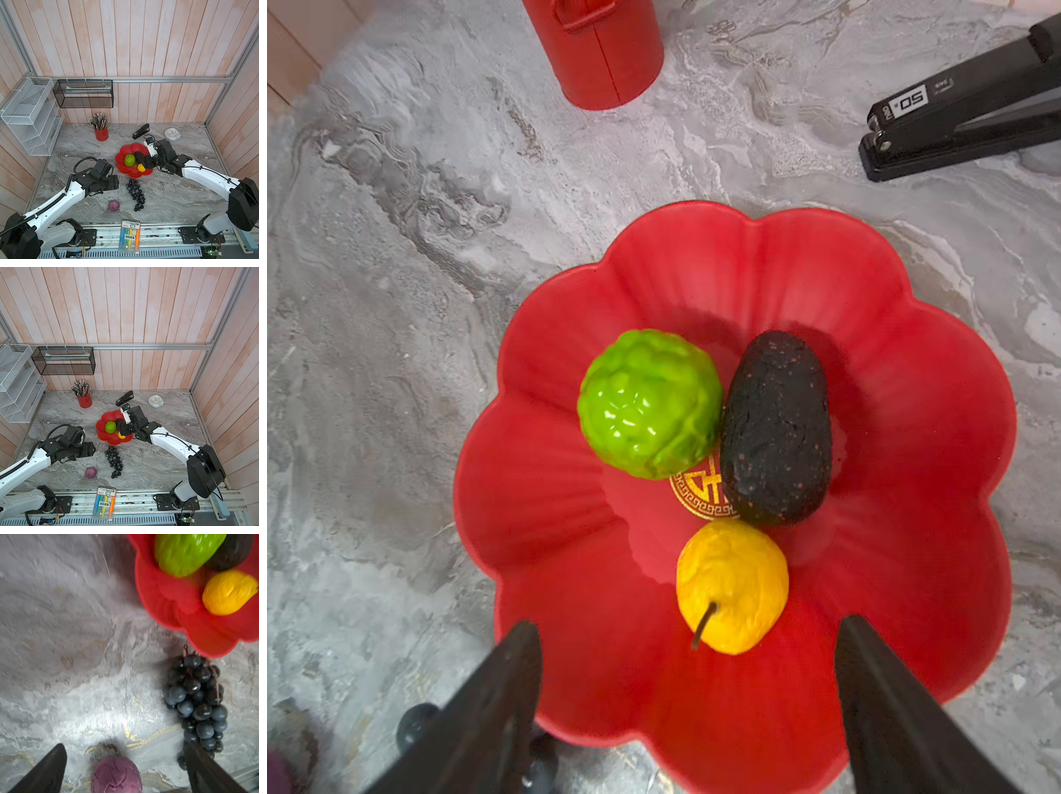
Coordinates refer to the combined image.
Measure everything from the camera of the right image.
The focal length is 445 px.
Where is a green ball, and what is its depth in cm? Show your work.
Pixel: (649, 405)
Opposite edges: (634, 476), (668, 332)
Size in the image = √((668 − 634)² + (476 − 332)²) = 148 px
True size ≈ 6.6 cm
Distance = focal length × true size ÷ size in the image = 445 × 6.6 ÷ 148 = 19.8 cm
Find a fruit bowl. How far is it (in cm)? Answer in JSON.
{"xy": [936, 412], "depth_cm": 20.5}
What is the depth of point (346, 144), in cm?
41.2
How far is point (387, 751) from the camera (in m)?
0.24
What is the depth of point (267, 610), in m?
0.28
